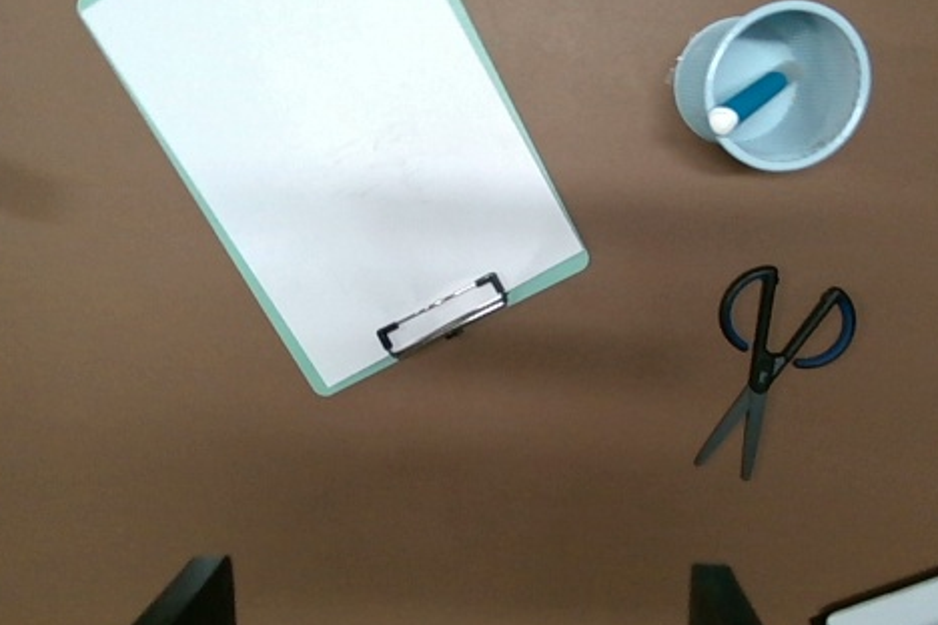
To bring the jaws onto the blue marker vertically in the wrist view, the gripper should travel 152 mm up.
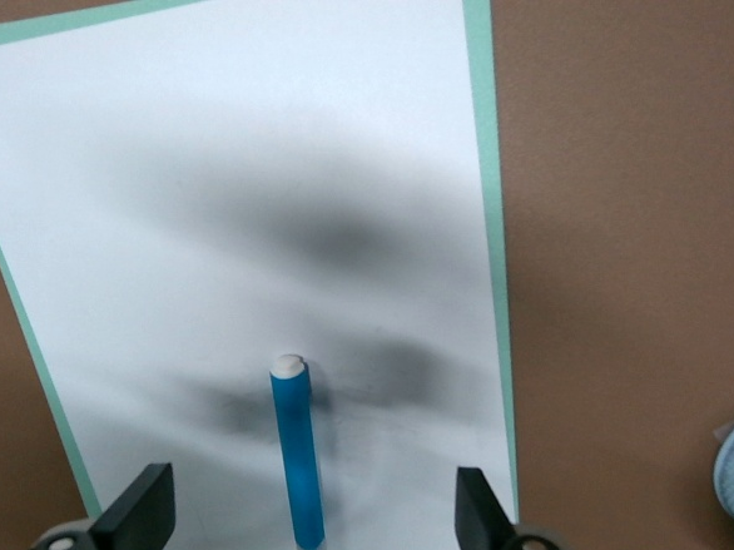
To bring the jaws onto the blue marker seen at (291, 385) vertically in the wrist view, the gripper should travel 18 mm up.
